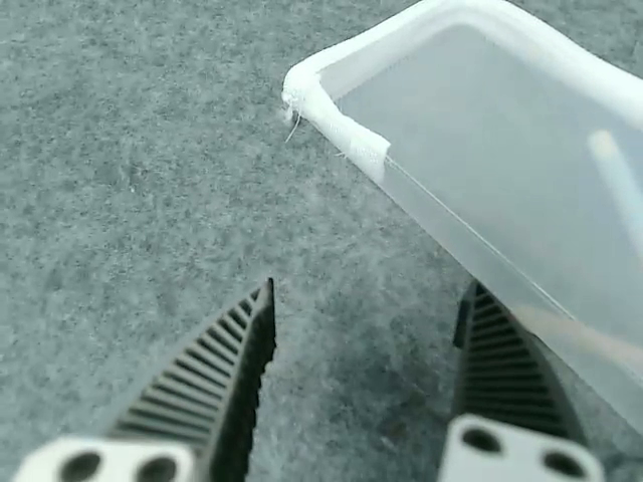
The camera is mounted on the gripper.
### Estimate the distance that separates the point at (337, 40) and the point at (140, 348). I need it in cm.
17.3

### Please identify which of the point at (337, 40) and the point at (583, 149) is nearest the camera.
point at (583, 149)

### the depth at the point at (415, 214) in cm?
18.1

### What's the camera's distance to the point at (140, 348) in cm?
17.4

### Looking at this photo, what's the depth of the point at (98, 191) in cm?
19.9

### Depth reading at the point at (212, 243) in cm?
19.0

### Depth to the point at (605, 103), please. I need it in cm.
18.7

